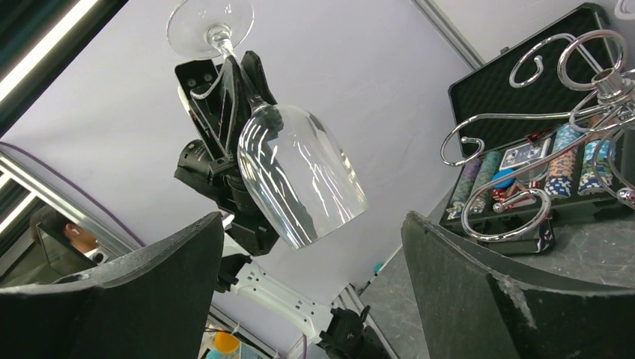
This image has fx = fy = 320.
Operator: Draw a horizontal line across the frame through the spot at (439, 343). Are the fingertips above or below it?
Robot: Above.
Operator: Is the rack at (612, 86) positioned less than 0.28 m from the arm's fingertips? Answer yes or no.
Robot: Yes.
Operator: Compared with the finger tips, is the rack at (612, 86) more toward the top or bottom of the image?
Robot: Top.
